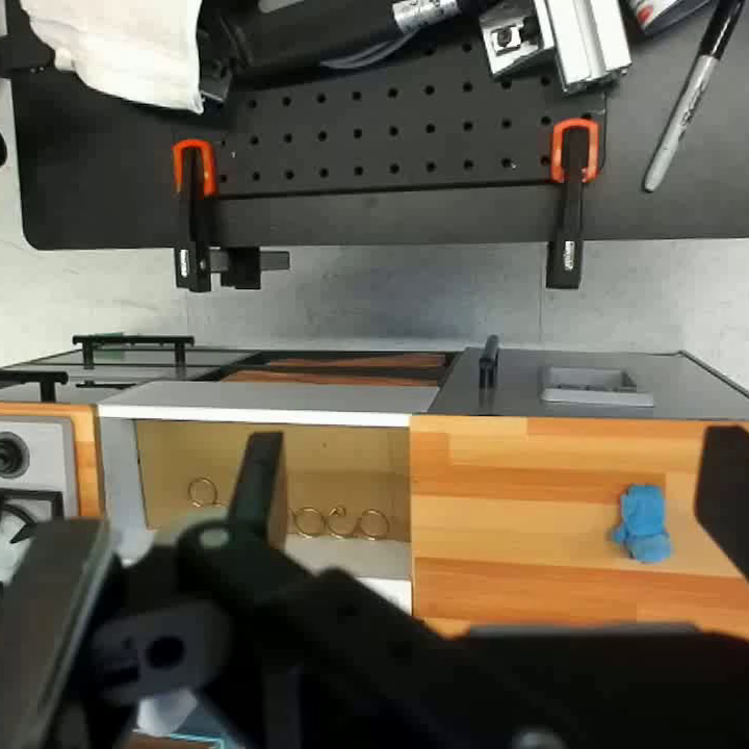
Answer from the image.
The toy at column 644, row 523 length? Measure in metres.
Around 0.066m long.

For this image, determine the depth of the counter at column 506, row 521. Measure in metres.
Close to 0.708m.

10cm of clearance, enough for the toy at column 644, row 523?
Yes

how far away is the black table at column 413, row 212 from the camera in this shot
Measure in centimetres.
Approximately 70.7cm.

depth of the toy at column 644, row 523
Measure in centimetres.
Approximately 64.7cm.

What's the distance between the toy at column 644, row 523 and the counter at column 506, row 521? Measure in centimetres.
It comes to 12.3cm.

